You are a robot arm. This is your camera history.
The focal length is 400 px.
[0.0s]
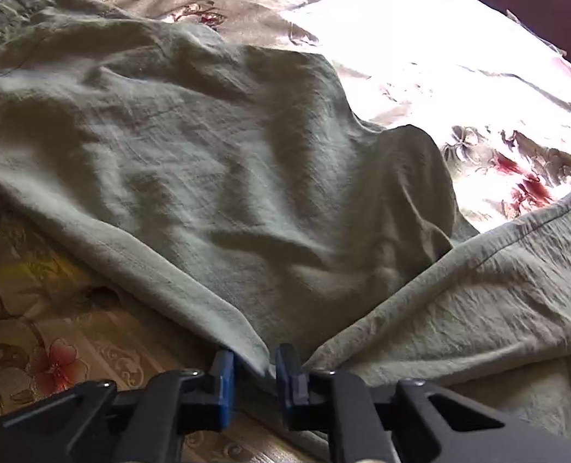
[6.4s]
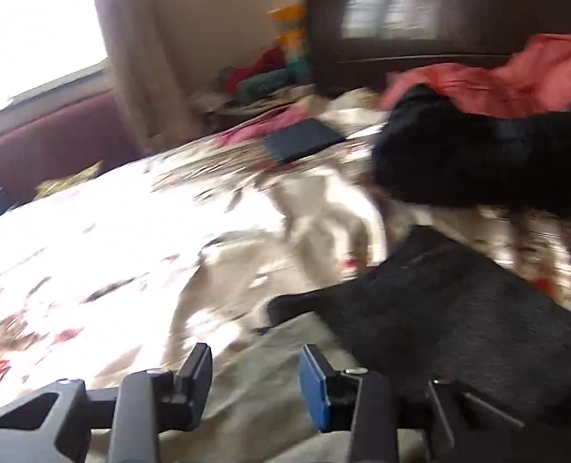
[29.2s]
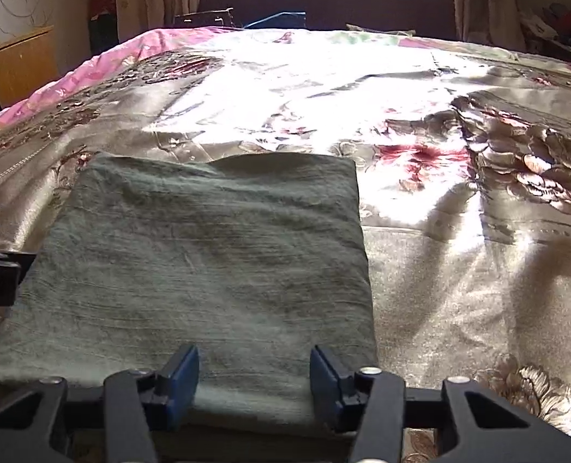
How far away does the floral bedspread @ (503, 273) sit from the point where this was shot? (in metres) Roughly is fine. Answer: Roughly 0.22 metres from the viewpoint.
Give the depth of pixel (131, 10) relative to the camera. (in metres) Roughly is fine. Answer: About 1.97 metres.
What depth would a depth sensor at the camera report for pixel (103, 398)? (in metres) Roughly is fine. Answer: The depth is 0.08 metres.
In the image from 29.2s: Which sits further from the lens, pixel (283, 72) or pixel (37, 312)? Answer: Pixel (283, 72).
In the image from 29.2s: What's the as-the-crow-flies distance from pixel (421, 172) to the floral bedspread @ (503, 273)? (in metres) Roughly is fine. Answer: Just about 0.13 metres.
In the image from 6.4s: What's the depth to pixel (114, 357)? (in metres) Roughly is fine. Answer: Somewhere near 0.35 metres.
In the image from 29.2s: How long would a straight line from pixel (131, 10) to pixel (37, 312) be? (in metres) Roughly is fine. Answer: My estimate is 2.37 metres.
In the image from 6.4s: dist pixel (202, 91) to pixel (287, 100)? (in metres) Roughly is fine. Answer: 0.69 metres
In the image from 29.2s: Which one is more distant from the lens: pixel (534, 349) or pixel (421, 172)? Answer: Pixel (421, 172) is the more distant one.
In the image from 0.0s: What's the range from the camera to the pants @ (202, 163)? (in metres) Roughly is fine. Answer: Close to 0.19 metres.
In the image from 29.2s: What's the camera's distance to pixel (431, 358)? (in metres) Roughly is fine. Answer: Looks like 0.19 metres.
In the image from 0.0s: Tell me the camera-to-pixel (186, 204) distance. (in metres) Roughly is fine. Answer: Approximately 0.17 metres.
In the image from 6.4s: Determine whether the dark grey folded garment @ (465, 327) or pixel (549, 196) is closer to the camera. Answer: The dark grey folded garment @ (465, 327), by the look of it.
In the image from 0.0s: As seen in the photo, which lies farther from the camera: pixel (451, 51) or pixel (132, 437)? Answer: That would be pixel (451, 51).
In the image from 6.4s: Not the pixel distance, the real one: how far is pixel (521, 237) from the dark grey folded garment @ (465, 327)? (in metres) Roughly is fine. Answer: The distance is about 0.16 metres.
